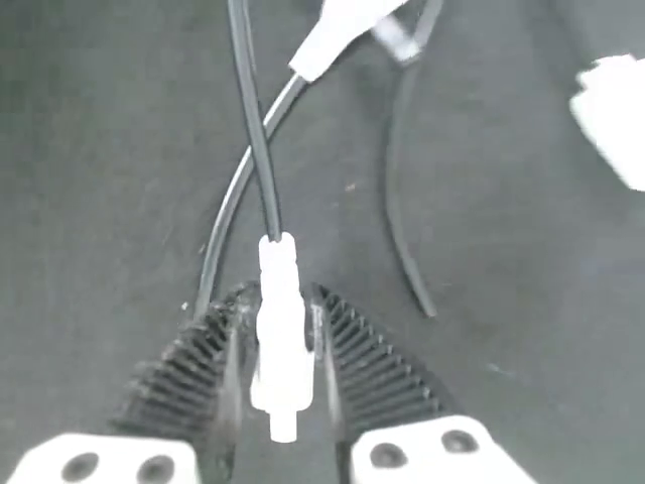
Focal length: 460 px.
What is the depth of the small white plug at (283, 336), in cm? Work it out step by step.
Real size ≈ 1.3 cm
Opposite edges: (256, 335), (305, 338)
Size in the image = √((305 − 256)² + (338 − 335)²) = 49 px
Distance = focal length × real size / size in the image = 460 × 1.3 / 49 = 12.2 cm
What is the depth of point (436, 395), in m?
0.089
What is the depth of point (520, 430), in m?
0.208
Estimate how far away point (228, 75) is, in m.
0.149
